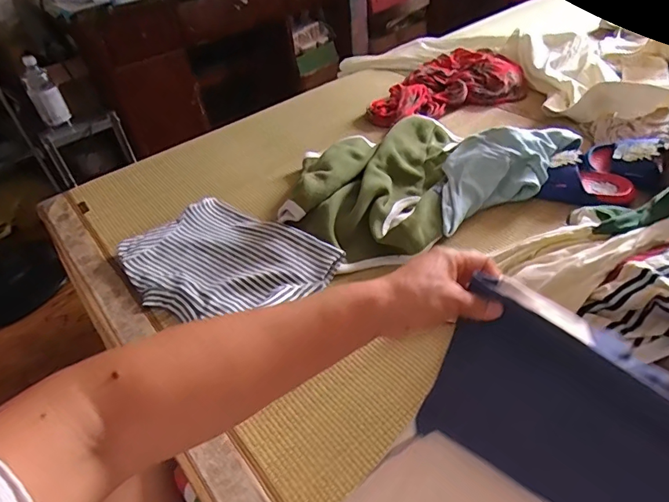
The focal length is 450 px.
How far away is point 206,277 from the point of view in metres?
0.647

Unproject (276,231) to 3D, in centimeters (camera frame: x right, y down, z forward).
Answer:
(-9.0, -3.0, 69.1)

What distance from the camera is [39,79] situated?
4.216 feet

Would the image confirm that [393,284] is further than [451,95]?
No

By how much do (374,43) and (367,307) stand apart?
1.848 m

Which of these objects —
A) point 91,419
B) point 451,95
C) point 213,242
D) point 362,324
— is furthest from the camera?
point 451,95

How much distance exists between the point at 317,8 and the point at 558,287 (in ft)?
5.311

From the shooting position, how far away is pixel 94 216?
79.7 centimetres

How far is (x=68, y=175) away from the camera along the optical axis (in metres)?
1.433

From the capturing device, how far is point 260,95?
1757 millimetres

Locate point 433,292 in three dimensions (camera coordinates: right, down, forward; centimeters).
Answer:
(8.1, 3.4, 36.3)

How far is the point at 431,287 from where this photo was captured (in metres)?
0.363

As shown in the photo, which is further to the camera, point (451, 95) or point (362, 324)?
point (451, 95)

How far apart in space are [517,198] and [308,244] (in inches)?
13.67

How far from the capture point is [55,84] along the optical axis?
1305 mm

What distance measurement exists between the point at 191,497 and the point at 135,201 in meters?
0.544

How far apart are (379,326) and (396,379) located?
182 millimetres

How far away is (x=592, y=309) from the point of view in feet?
1.543

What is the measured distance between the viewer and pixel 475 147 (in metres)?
0.708

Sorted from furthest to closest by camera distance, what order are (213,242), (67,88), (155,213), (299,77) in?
(299,77) > (67,88) > (155,213) > (213,242)

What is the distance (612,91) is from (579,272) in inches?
22.28

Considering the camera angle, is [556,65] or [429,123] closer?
[429,123]

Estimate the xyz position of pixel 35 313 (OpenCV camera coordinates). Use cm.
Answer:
(-84.5, 17.7, 125.8)
